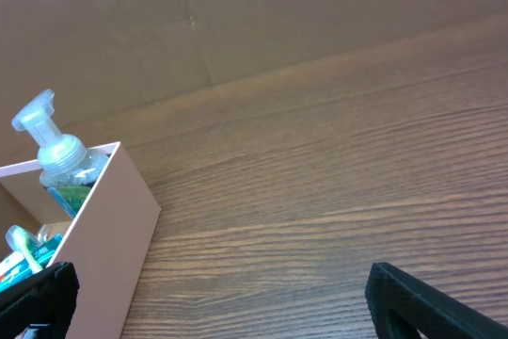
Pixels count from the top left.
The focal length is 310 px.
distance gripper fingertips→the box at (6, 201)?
roughly 14.9 in
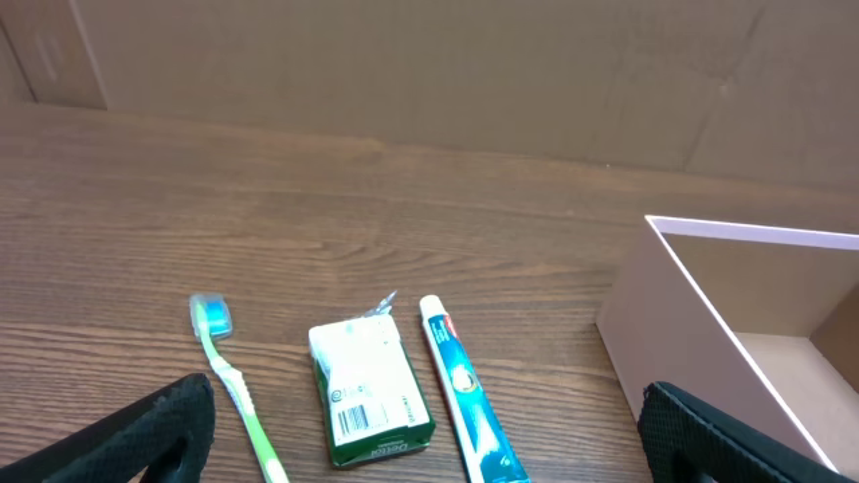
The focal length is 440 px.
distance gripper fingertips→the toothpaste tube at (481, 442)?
roughly 6.7 in
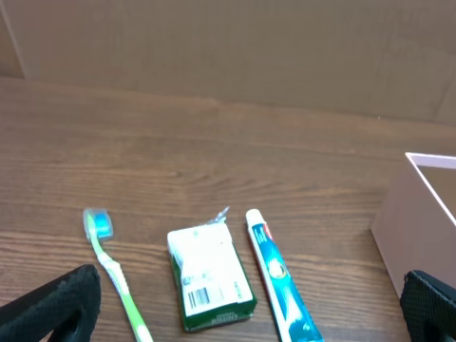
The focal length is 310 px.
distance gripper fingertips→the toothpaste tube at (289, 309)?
roughly 6.8 in
